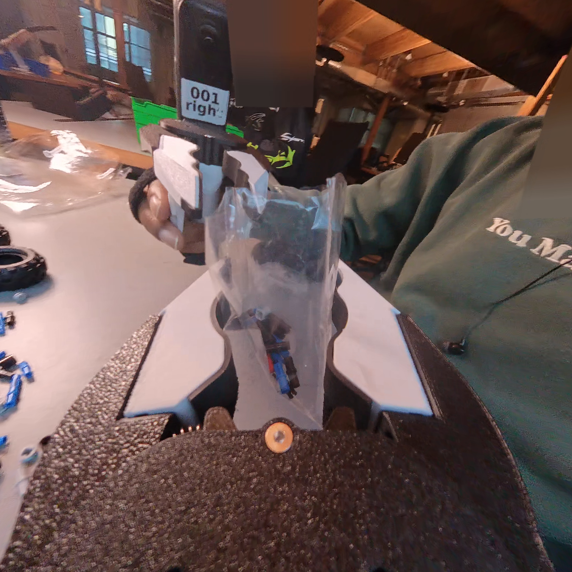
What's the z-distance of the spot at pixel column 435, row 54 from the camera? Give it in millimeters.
4488 mm
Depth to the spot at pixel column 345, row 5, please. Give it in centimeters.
411.7 cm
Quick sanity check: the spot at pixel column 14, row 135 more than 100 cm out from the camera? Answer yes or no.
no
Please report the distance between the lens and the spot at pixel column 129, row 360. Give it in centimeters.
7.3 cm
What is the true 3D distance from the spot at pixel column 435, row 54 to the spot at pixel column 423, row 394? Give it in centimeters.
679.7 cm
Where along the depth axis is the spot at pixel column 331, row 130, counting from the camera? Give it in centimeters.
121.2 cm
